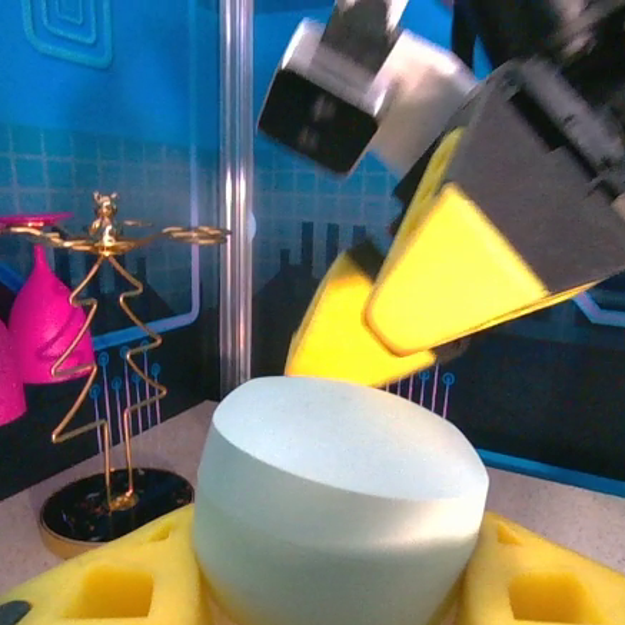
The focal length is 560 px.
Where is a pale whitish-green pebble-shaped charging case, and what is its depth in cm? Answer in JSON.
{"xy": [341, 501], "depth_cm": 6.0}
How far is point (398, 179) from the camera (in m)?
0.78
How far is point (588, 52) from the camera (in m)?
0.22
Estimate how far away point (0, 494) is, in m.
0.61
